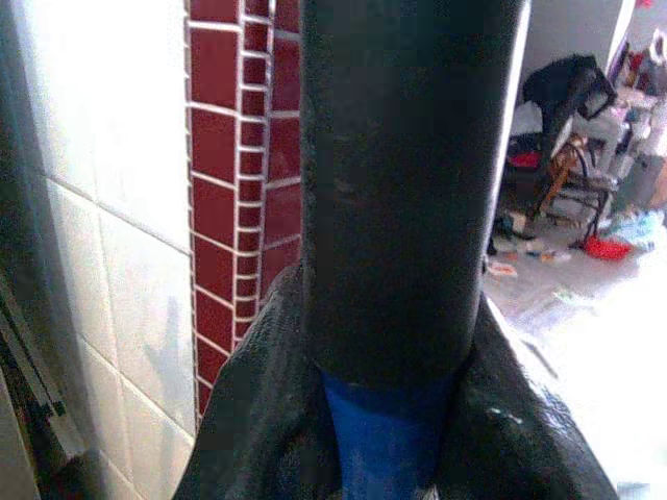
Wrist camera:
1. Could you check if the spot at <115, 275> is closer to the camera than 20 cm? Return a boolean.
False
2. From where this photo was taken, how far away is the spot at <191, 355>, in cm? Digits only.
40.2
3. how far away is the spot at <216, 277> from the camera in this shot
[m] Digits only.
0.304
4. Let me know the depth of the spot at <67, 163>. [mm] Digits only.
447
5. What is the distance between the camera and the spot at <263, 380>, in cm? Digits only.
5.8
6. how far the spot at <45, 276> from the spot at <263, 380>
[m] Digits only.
0.678
